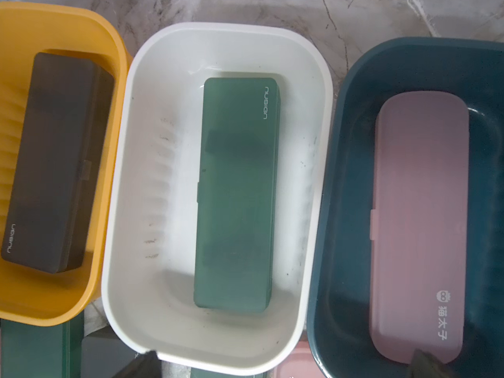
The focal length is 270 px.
Operator: If this photo were printed and then turned round through a half circle, which side would the pink case at column 418, row 215 be on, left or right?
Robot: left
Operator: If this image were projected onto a see-through screen, is the pink case at column 418, row 215 on the left or right for viewers behind the screen?
Robot: left
